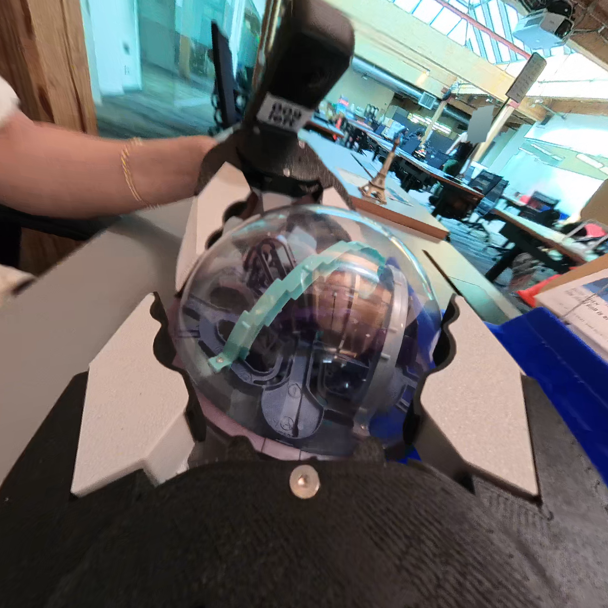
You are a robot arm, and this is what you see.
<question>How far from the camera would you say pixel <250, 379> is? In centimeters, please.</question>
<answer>11</answer>
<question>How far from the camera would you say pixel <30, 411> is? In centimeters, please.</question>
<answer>15</answer>
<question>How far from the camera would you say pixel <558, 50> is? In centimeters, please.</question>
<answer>465</answer>
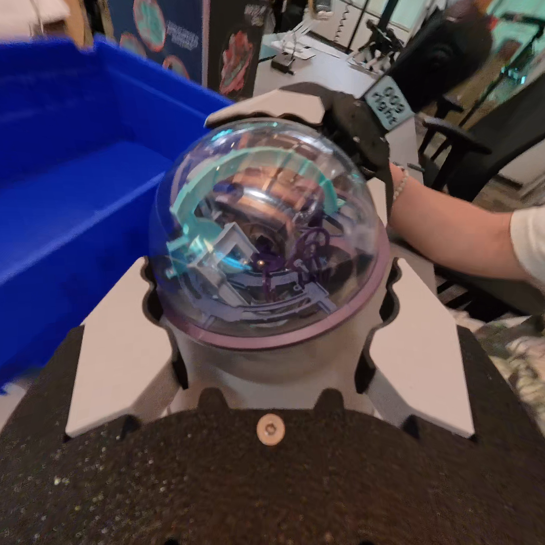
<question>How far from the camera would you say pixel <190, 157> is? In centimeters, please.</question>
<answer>12</answer>
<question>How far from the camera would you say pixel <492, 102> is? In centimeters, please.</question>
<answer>333</answer>
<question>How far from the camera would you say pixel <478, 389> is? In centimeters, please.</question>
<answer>6</answer>
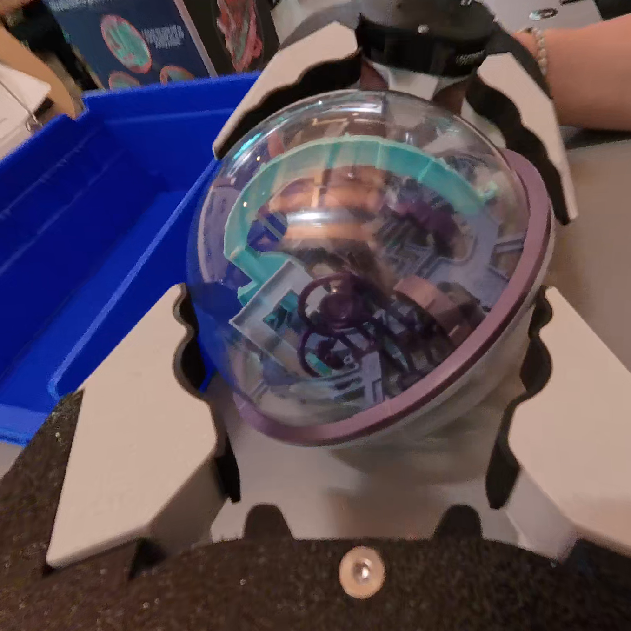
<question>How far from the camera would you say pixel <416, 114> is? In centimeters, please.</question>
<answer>12</answer>
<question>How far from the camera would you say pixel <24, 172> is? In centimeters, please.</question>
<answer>35</answer>
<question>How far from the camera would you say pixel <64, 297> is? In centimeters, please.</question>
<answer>38</answer>
